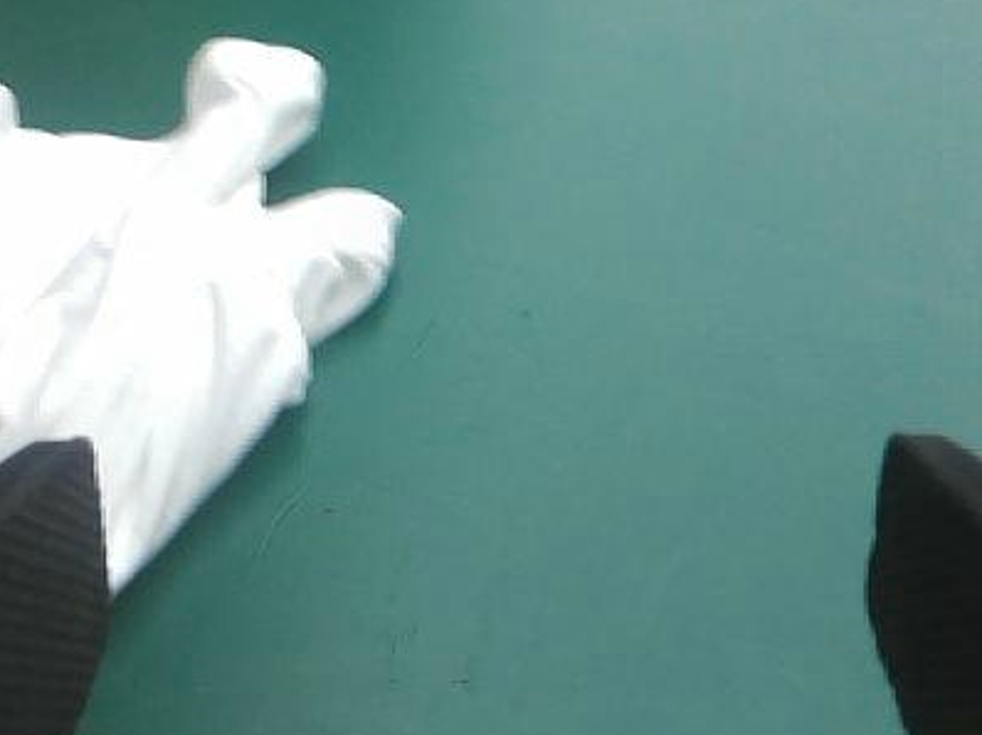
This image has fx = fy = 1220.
From the end effector fingertips to the T-shirt @ (164,294) it is 12.7 inches.
